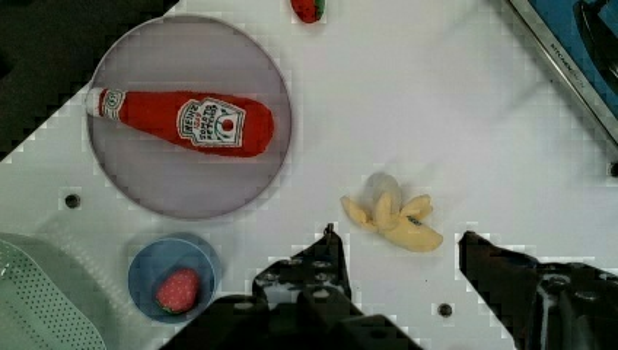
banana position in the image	(394, 218)
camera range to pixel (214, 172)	58.4 centimetres
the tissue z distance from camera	can't see any tissue
